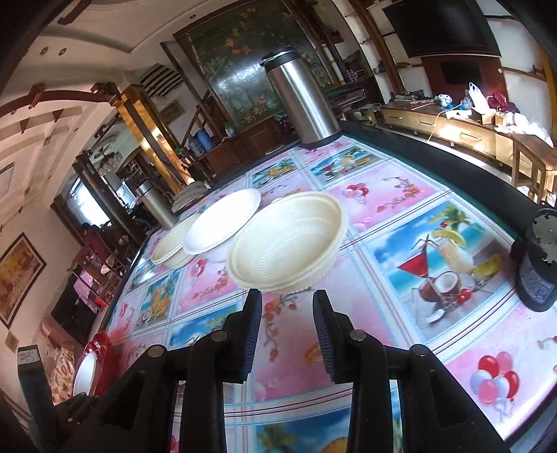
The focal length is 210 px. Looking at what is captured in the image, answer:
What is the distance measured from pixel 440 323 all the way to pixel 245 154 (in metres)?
3.237

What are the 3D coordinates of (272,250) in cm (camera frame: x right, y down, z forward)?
(-1.5, 1.4, 29.2)

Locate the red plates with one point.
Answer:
(101, 348)

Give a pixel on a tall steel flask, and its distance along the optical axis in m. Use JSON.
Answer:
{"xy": [303, 101], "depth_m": 0.475}

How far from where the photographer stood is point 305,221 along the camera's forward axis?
28.0cm

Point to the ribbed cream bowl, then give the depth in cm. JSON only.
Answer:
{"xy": [285, 244], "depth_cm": 29.1}

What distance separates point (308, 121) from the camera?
510 millimetres

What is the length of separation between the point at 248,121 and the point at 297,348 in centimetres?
338.3

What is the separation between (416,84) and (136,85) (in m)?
4.088

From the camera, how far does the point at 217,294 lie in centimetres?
28.1

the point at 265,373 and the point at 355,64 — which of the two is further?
the point at 355,64

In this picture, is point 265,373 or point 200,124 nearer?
point 265,373

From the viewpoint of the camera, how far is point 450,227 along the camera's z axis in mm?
178

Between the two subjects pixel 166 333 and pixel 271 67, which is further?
pixel 271 67

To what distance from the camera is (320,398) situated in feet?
0.419

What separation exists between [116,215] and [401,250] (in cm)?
463.0

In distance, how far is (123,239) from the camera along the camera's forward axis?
9.133 ft

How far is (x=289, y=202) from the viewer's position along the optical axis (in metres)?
0.279

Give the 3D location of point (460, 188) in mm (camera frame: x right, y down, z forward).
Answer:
(229, -67, 202)

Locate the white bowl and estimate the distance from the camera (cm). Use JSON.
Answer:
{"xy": [223, 223], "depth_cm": 38.1}

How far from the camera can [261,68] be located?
8.148 ft
